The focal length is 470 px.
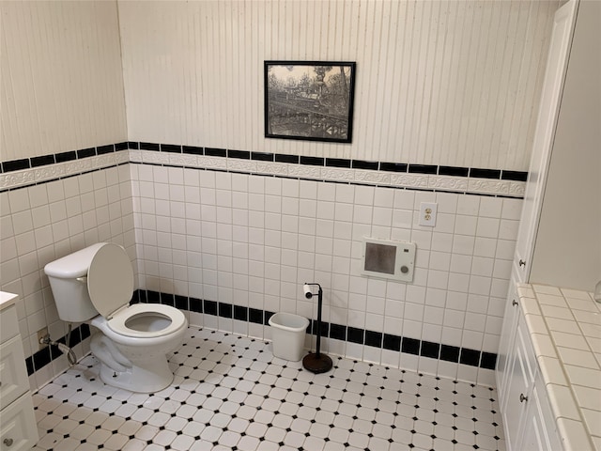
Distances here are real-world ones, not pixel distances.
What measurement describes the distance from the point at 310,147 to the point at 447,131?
79 cm

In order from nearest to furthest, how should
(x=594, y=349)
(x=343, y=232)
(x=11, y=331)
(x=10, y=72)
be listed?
(x=594, y=349)
(x=11, y=331)
(x=10, y=72)
(x=343, y=232)

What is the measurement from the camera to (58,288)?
103 inches

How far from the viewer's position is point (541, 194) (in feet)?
6.85

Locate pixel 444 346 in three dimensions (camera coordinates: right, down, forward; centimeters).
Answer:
(89, 74, 291)

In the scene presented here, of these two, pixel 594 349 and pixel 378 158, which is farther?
pixel 378 158

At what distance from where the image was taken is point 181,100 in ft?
9.88

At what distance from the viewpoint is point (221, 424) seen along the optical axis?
2.51 m

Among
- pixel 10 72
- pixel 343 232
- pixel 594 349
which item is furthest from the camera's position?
pixel 343 232

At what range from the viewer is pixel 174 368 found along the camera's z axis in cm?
296

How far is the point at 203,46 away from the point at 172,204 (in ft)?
3.46

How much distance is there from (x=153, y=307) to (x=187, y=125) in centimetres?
118

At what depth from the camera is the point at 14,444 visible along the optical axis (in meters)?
2.06

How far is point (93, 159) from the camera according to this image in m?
2.93

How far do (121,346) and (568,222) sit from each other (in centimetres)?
234

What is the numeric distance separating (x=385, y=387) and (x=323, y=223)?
1065 mm

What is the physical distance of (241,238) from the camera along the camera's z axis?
315 centimetres

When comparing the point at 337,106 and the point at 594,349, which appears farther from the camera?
the point at 337,106

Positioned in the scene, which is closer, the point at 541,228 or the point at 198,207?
the point at 541,228

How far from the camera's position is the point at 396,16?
2.50 m

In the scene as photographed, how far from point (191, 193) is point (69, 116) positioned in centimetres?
85

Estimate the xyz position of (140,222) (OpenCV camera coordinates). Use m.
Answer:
(-1.14, -0.02, 3.36)

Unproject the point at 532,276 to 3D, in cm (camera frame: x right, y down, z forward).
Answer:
(108, 24, 219)
